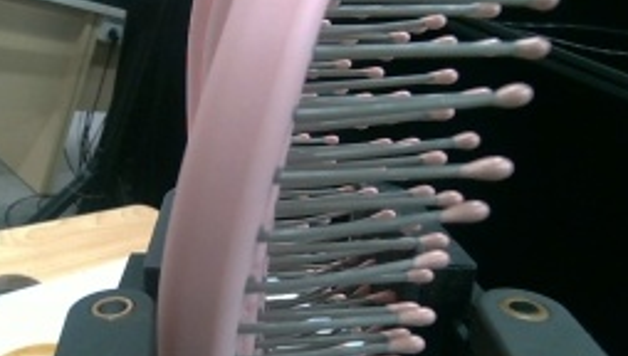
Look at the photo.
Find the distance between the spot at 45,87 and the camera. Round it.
1.66 meters from the camera.
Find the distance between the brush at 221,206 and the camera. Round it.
0.06 meters from the camera.
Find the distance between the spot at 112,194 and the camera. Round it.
1.51 meters from the camera.
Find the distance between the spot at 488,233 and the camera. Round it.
1.15 meters from the camera.
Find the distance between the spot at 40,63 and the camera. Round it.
1.61 meters from the camera.
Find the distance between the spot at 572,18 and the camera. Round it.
1.12 meters from the camera.
